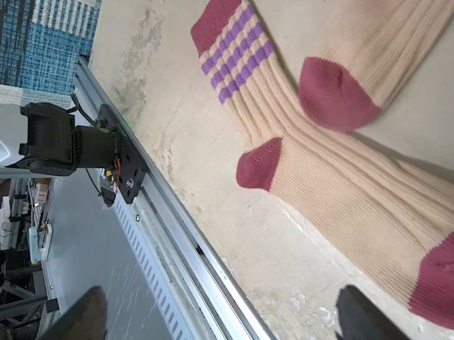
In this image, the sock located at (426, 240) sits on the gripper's right.
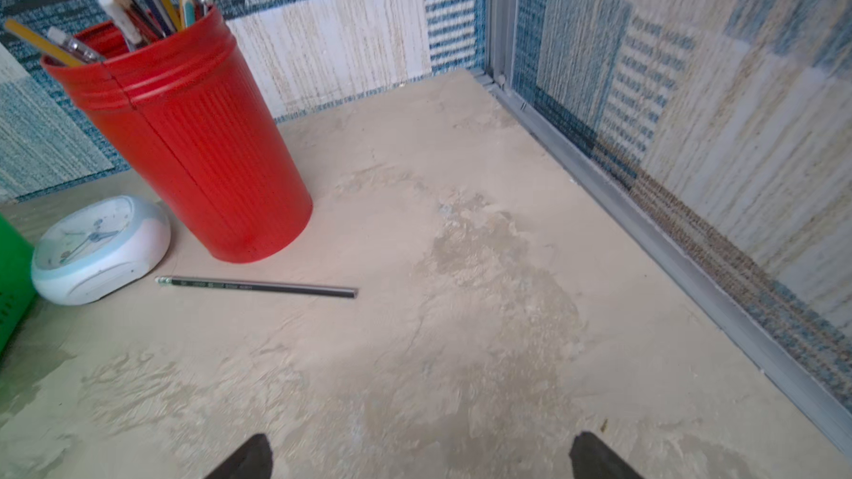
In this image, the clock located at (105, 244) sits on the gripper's left.
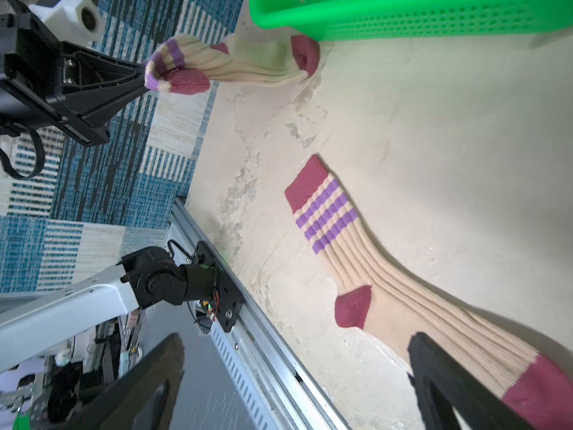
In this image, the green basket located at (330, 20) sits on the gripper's right.
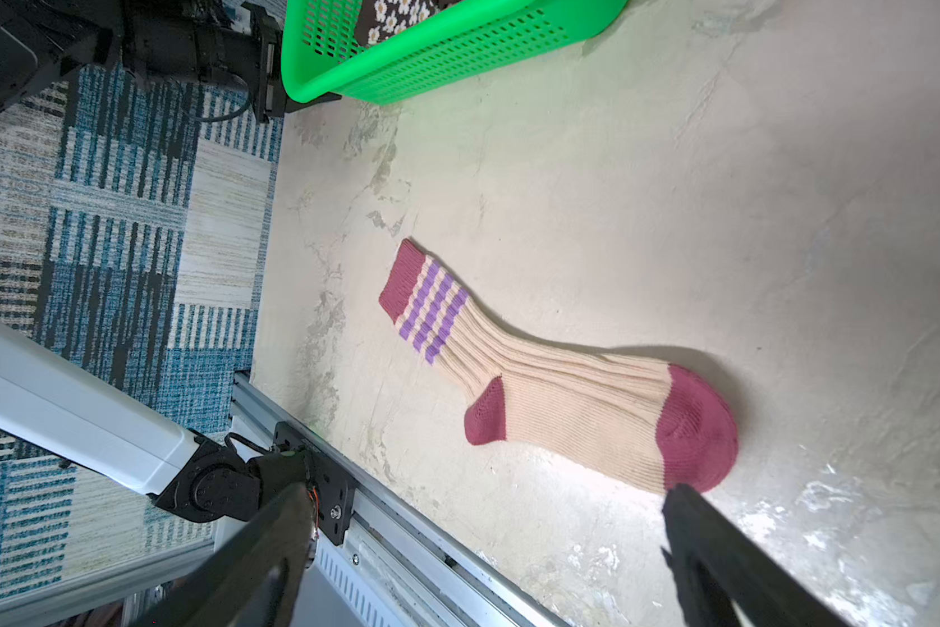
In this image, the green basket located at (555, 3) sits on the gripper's right.
